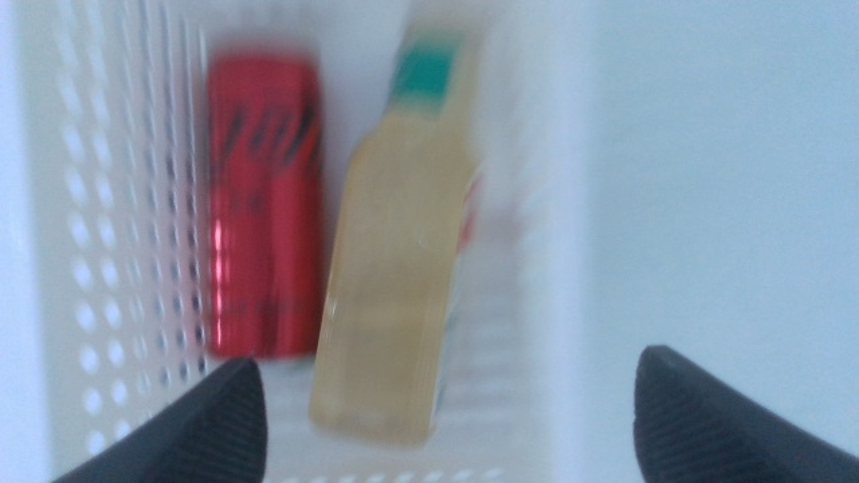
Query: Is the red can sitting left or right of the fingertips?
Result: left
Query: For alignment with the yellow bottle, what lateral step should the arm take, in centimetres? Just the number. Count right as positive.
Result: -1.7
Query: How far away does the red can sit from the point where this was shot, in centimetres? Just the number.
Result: 25.2
